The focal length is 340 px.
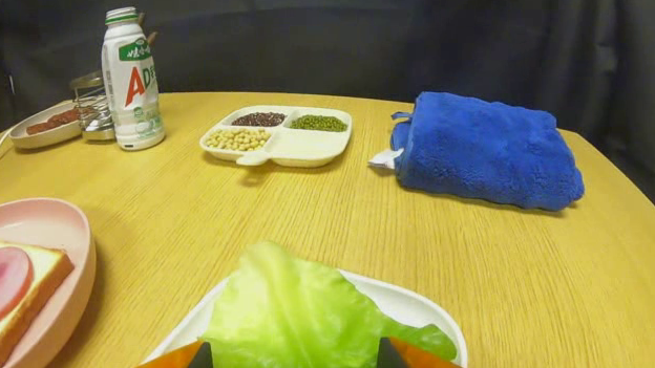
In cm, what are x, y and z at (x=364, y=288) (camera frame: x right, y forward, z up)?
(2.2, 18.7, -6.8)

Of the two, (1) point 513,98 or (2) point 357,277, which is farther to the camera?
(1) point 513,98

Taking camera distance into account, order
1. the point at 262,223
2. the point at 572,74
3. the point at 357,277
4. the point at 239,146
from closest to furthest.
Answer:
the point at 357,277, the point at 262,223, the point at 239,146, the point at 572,74

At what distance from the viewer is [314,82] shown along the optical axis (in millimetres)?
677

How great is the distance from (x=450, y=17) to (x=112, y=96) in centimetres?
60.3

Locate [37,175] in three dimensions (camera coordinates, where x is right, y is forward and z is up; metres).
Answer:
(-0.377, 0.334, 0.025)

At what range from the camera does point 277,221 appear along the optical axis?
26.8 centimetres

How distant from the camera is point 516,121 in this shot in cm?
31.0

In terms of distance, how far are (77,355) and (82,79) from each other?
1.398 ft

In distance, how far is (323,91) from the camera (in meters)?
0.686

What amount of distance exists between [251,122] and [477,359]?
0.393 m

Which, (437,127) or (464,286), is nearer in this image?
(464,286)

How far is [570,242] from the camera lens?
24.6 centimetres

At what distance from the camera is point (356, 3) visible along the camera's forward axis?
0.581 metres

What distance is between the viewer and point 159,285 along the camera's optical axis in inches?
7.81

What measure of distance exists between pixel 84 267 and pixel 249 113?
355 mm

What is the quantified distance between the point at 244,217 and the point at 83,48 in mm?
821

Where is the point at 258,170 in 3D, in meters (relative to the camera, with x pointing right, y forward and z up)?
(-0.069, 0.345, 0.017)

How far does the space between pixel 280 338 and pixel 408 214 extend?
0.174m

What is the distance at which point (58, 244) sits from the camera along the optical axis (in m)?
0.207

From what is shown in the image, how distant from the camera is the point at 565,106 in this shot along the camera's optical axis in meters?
0.621

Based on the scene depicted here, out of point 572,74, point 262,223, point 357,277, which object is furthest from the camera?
point 572,74

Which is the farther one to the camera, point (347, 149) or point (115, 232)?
point (347, 149)
